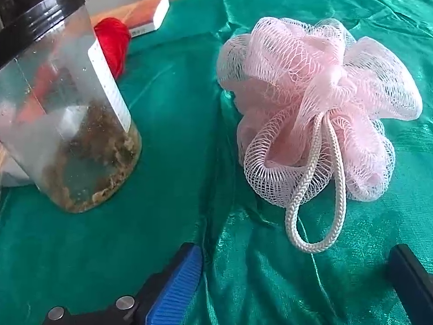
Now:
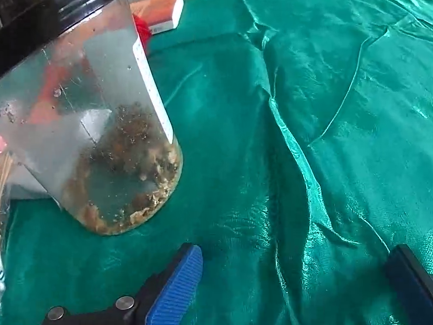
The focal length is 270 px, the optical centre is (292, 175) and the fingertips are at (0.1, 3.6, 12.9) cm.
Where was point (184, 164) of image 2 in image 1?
[142, 151]
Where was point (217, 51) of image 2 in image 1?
[189, 50]
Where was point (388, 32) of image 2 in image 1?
[359, 25]
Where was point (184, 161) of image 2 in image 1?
[142, 149]
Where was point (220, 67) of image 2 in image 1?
[189, 65]
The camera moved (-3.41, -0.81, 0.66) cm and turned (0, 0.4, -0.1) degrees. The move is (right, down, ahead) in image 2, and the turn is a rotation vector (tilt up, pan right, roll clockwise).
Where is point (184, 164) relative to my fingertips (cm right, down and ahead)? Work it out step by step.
Match in image 1: (142, 151)
Lens distortion: too large to triangulate
Depth ≈ 14.4 cm
Right of the camera ≈ -6.1 cm
Down from the camera ≈ -0.7 cm
From the fingertips = (right, down, depth) - fingertips = (-6.1, -0.7, 14.4) - (0.1, 3.6, 12.9) = (-6.2, -4.3, 1.5) cm
Would closing now pinch that exact spot? no
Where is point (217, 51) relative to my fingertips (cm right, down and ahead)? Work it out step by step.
Match in image 1: (189, 50)
Lens distortion: too large to triangulate
Depth ≈ 22.7 cm
Right of the camera ≈ -7.1 cm
Down from the camera ≈ -11.7 cm
From the fingertips = (right, down, depth) - fingertips = (-7.1, -11.7, 22.7) - (0.1, 3.6, 12.9) = (-7.2, -15.3, 9.8) cm
Would closing now pinch that exact spot? no
